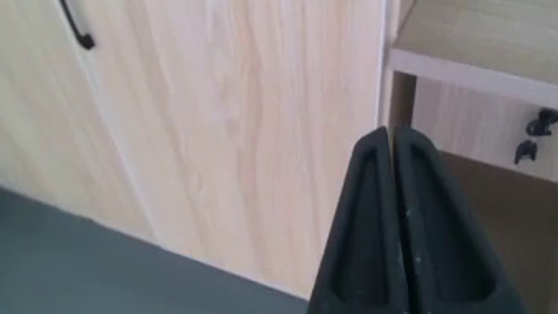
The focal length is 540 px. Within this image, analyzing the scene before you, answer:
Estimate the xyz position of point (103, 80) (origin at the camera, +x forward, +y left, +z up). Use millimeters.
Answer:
(708, 218, 96)

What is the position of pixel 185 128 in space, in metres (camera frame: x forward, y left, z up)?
(0.708, 0.117, 0.036)

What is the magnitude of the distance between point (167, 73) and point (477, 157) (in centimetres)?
36.6

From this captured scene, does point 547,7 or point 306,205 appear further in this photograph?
point 306,205

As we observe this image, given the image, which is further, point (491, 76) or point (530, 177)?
point (530, 177)

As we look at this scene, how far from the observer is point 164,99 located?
0.685m

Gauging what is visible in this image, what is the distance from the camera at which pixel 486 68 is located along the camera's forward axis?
0.480m

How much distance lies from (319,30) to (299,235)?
0.344 m

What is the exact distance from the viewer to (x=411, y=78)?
0.577 m

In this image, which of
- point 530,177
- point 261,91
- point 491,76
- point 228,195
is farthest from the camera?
point 530,177

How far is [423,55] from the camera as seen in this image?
498 millimetres

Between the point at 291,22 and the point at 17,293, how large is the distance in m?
0.737

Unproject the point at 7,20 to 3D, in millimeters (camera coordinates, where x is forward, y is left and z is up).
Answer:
(703, 330, 166)

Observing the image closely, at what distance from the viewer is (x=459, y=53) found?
49.6cm

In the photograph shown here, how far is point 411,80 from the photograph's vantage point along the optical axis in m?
0.580

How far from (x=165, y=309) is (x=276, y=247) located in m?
0.246

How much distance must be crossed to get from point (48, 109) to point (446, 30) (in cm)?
56.9

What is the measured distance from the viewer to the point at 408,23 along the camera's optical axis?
1.742 feet

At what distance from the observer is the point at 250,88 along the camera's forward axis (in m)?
0.613

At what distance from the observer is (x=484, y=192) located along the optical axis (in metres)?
0.972

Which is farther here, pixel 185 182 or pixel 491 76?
pixel 185 182

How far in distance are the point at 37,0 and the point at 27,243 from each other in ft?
1.770

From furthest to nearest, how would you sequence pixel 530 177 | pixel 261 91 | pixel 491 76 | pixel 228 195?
pixel 530 177, pixel 228 195, pixel 261 91, pixel 491 76
